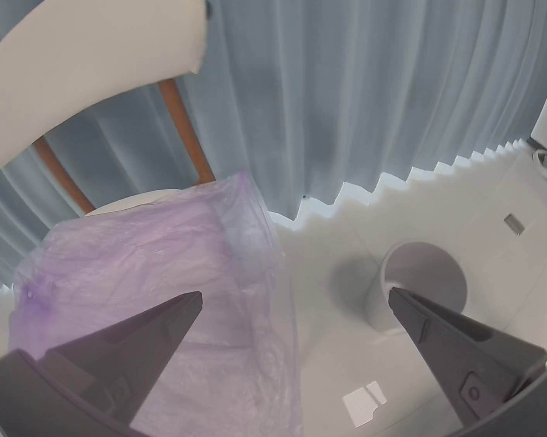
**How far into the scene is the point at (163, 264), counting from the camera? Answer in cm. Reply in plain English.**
Relative to the camera, the point at (163, 264) sits at a depth of 23.0 centimeters.

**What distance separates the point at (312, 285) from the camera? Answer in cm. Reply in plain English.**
From the viewpoint of this photo, the point at (312, 285) is 64.2 centimeters away.

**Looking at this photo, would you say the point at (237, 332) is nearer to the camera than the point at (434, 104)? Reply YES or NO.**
YES

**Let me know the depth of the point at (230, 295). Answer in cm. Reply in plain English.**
Measured from the camera, the point at (230, 295) is 21.3 centimeters away.

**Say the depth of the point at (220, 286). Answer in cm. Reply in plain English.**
From the viewpoint of this photo, the point at (220, 286) is 21.8 centimeters away.

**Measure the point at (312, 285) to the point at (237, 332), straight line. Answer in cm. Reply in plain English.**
The distance from the point at (312, 285) to the point at (237, 332) is 49.6 centimeters.

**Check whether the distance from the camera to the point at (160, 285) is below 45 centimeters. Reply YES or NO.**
YES

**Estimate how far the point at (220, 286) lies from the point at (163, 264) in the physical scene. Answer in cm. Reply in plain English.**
Between the point at (163, 264) and the point at (220, 286), the distance is 7.8 centimeters.

